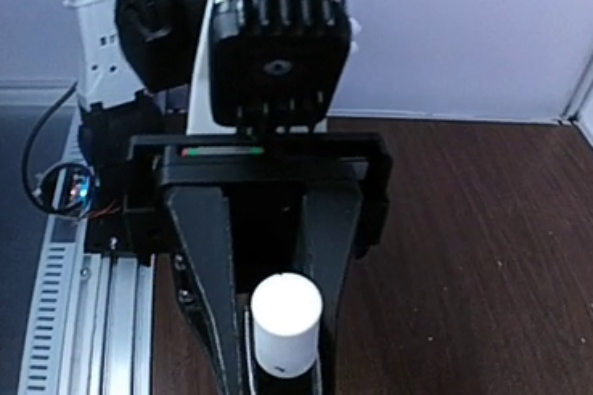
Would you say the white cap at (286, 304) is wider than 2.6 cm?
no

